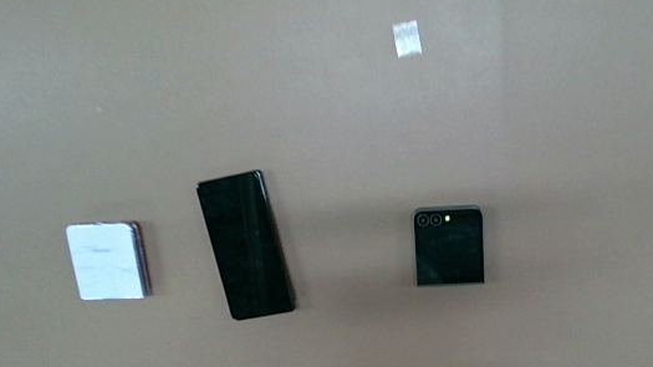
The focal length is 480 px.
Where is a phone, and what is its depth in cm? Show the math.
Location: (235, 203)
Opposite edges: (228, 176), (264, 315)
Apparent size = √((264 - 228)² + (315 - 176)²) = 144 px
Physical size ≈ 15.7 cm
Depth = focal length · physical size / apparent size = 480 · 15.7 / 144 = 52.3 cm
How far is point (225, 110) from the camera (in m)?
0.494
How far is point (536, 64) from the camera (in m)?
0.471
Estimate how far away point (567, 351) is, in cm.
53.4
